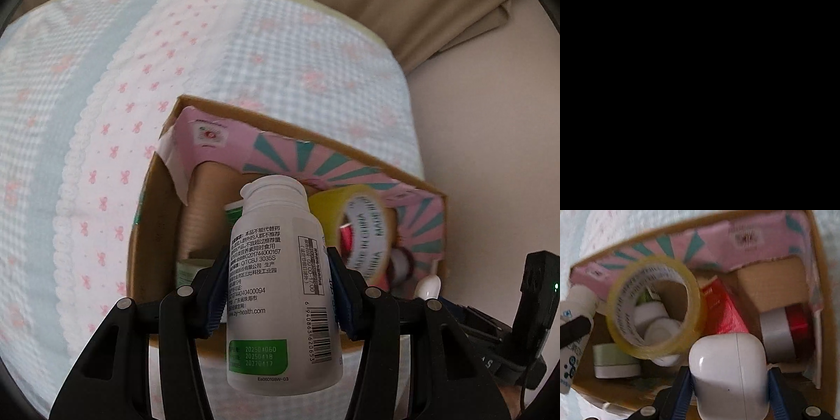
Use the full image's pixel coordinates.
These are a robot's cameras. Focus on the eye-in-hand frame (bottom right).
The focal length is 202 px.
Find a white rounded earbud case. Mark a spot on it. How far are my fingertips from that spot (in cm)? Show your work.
Where the fingertips would meet: pixel (730, 376), depth ≈ 12.9 cm
White rounded earbud case: pixel (728, 357), depth ≈ 10.7 cm
Forward = object depth − fingertip depth = 10.7 − 12.9 = -2.2 cm
Right of the fingertips ≈ -0.1 cm
Down from the fingertips ≈ -1.7 cm
Distance = √(forward² + right² + down²) = √((-2.2)² + (-0.1)² + (-1.7)²) = 2.8 cm
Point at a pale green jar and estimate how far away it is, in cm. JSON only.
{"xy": [614, 360], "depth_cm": 22.4}
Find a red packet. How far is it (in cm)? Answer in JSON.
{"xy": [724, 311], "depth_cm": 19.6}
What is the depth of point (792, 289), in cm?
21.2
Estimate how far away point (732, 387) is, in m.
0.11
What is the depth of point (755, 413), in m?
0.11
